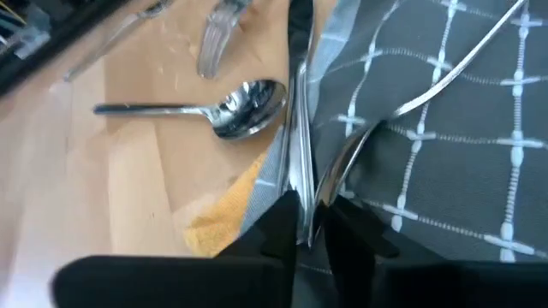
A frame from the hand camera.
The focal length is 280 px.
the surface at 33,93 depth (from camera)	33.7 centimeters
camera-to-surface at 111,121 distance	24.2 centimeters
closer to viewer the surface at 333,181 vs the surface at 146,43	the surface at 333,181
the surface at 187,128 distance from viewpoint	19.8 centimeters
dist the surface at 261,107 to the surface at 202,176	5.7 centimeters
